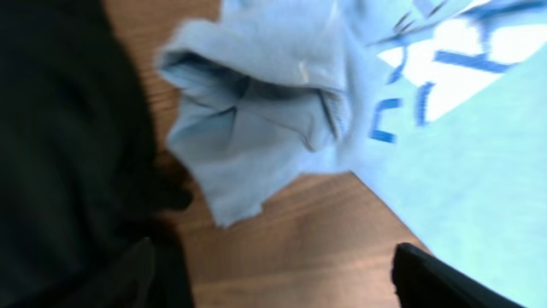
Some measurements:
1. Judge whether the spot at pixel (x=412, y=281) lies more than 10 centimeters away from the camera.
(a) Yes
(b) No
(b) No
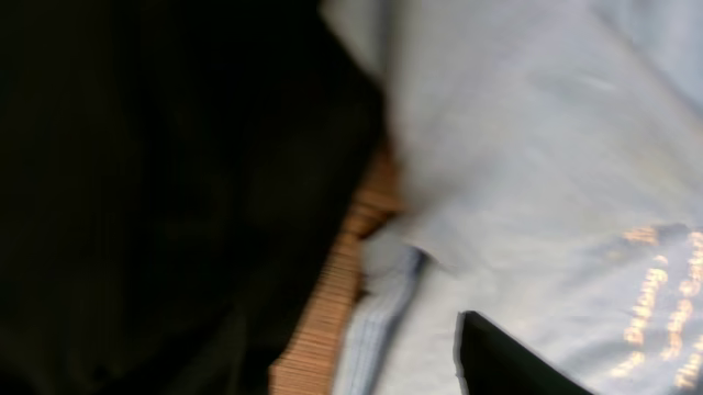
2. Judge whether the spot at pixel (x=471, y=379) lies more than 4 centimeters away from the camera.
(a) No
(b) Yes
(b) Yes
